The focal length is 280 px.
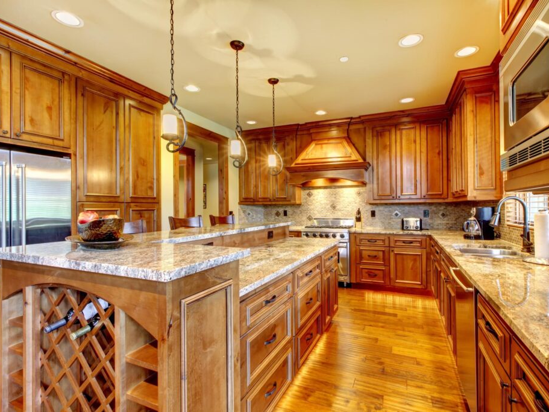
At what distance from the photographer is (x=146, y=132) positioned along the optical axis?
346cm

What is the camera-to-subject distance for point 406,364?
2227mm

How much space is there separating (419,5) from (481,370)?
90.8 inches

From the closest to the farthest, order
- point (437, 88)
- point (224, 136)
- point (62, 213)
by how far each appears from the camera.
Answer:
point (62, 213), point (437, 88), point (224, 136)

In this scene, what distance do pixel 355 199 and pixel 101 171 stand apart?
3.75 metres

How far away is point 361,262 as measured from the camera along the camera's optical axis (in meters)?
4.22

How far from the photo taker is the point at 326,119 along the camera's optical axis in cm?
459

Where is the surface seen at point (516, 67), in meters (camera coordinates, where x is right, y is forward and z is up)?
(0.92, 1.04, 0.53)

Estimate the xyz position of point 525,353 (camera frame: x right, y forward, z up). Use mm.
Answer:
(766, 836, -448)

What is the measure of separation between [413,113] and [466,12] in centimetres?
219

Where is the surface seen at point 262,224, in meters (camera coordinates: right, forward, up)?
(-0.12, 2.87, -0.19)

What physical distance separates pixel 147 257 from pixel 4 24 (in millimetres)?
2453

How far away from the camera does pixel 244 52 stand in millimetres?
2576

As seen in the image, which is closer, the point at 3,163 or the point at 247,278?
the point at 247,278

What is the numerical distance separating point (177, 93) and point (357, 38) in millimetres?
2225

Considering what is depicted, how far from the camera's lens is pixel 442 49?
250 centimetres

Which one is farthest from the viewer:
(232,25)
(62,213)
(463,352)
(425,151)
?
(425,151)

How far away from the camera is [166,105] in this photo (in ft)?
12.5

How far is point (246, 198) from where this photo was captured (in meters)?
5.36

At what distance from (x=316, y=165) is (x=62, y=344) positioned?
3918 millimetres

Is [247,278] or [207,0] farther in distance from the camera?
[207,0]

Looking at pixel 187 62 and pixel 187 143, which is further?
pixel 187 143

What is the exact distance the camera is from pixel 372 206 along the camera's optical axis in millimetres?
4729
